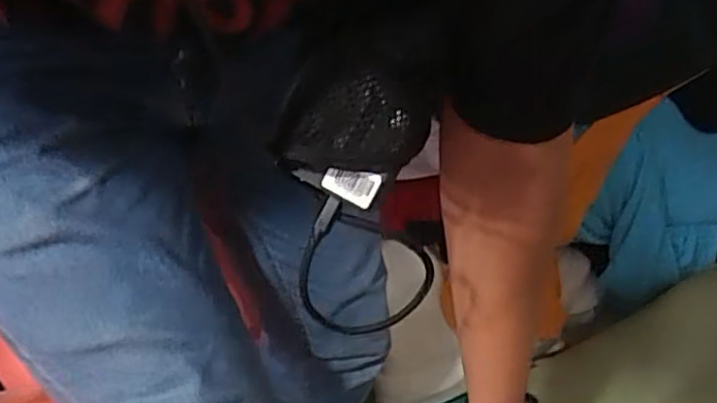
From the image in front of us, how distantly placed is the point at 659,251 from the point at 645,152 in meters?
0.15

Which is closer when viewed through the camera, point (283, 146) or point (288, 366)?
point (283, 146)

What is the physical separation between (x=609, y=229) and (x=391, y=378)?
38.5cm

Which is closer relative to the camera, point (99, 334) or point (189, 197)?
point (99, 334)

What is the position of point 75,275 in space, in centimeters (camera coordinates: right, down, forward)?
(-18.7, 4.9, 45.6)

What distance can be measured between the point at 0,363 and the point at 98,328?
16.35 inches

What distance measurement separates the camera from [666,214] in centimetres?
100.8

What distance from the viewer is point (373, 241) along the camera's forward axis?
2.150 feet

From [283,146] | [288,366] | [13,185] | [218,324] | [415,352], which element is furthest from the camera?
[415,352]

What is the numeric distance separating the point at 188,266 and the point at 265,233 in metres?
0.12

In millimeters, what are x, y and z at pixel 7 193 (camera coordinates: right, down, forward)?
(-226, -5, 444)

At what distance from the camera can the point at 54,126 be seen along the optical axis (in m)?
0.45

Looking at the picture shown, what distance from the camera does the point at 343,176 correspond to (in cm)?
38.8

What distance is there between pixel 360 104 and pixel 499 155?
114 mm

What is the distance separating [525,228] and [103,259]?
284 mm

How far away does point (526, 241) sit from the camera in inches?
18.76

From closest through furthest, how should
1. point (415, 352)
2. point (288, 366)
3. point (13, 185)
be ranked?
point (13, 185), point (288, 366), point (415, 352)

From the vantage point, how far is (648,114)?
96.2 centimetres

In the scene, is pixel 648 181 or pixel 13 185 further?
pixel 648 181

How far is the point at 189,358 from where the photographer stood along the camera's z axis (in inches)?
19.01

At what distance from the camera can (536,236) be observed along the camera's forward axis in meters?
0.47

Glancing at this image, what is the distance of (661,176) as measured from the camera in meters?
0.99

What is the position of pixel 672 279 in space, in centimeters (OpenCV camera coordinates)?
(46.4, 11.5, 102.1)
